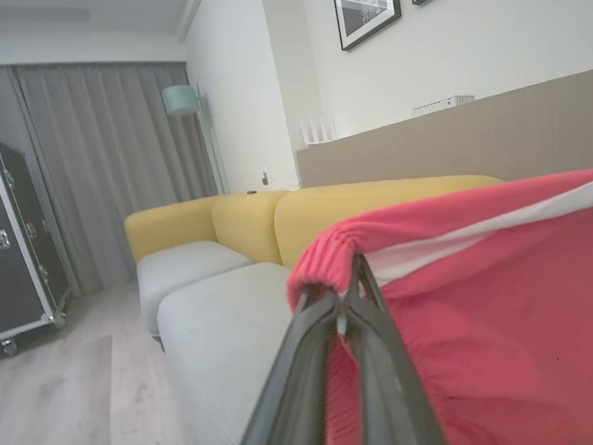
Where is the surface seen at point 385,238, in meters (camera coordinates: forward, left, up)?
(0.110, -0.032, -0.006)

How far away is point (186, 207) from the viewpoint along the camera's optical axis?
106.55 inches

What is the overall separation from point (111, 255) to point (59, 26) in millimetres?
2040

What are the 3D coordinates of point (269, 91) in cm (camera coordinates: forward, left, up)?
(200.9, 16.1, 80.3)

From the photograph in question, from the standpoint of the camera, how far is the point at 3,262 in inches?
77.51

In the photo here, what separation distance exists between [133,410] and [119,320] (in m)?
1.130

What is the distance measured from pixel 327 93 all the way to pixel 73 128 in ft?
7.954

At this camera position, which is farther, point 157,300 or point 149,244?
point 149,244

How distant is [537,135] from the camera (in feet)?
2.517

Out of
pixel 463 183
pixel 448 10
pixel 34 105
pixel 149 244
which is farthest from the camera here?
pixel 34 105

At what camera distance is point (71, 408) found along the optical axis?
4.385ft

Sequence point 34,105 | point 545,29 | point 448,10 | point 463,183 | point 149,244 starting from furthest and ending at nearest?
point 34,105 > point 149,244 > point 448,10 > point 545,29 > point 463,183

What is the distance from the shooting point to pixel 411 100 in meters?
1.422

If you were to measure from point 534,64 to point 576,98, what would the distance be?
37.5cm

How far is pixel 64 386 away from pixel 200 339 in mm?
1059

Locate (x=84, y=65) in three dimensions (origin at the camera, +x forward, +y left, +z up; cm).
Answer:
(309.3, 189.7, 141.6)

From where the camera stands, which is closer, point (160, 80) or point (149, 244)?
point (149, 244)

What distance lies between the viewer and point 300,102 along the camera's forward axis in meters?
1.952

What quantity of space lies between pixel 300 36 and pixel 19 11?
232.6 centimetres

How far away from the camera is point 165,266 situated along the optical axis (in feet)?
6.428

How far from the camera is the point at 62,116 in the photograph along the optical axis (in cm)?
302.1

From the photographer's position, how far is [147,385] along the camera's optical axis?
1373 millimetres
